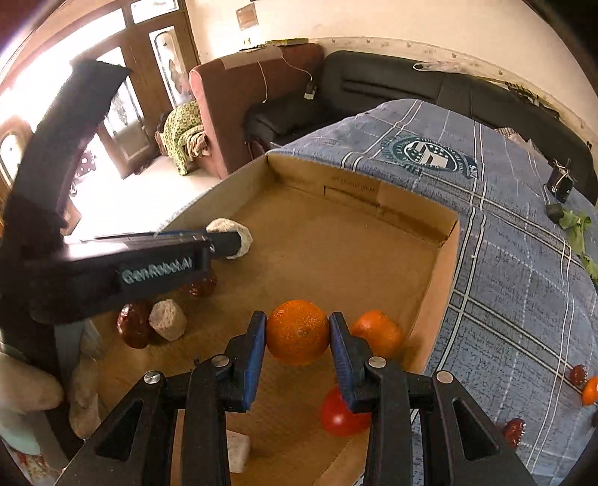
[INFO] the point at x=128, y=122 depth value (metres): 1.9
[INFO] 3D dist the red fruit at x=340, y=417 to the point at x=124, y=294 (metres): 0.1
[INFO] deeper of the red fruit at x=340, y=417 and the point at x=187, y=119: point at x=187, y=119
